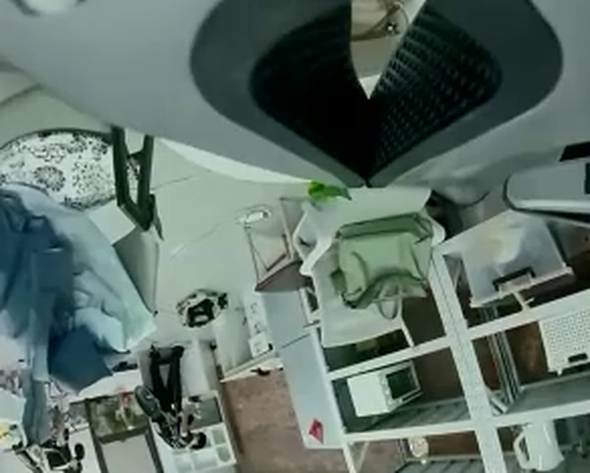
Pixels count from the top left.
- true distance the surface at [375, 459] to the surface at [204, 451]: 2.8 m
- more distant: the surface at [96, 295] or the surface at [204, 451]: the surface at [204, 451]
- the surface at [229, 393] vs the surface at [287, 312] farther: the surface at [229, 393]
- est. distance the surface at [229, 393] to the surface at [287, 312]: 2.7 m
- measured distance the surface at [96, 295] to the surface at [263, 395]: 3.3 m
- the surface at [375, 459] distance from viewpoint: 2.1 m
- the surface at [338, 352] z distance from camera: 1.9 m
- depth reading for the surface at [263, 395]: 3.5 m
